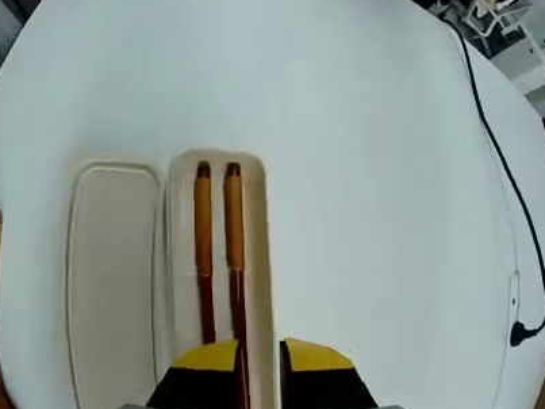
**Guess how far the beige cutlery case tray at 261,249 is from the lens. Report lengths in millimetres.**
About 151 mm.

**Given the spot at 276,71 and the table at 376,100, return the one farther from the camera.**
The table at 376,100.

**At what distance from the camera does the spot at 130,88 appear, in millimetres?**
About 164 mm.

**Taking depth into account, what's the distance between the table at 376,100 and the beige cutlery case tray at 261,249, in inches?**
About 7.2 in.

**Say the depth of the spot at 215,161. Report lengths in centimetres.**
About 16.0 cm.

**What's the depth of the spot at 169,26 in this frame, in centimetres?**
About 18.5 cm.

